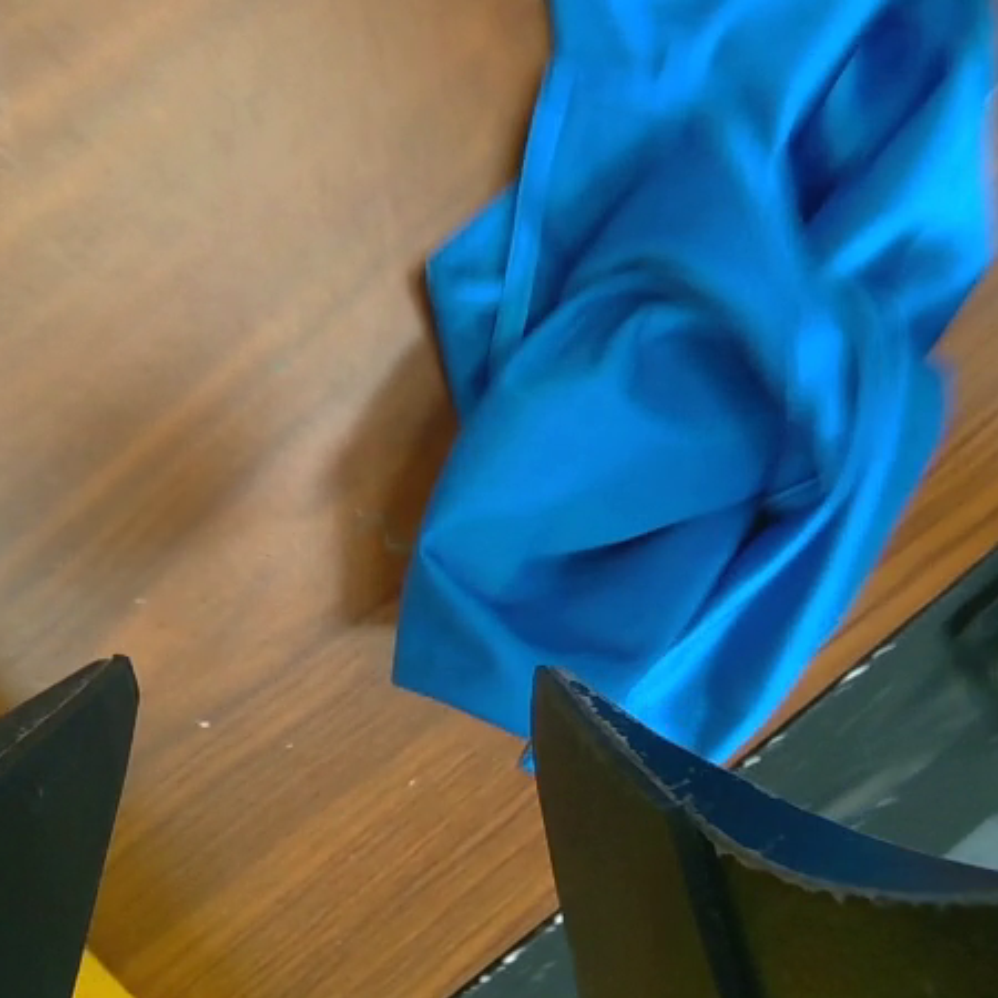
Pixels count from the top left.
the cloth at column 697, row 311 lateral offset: 10 centimeters right.
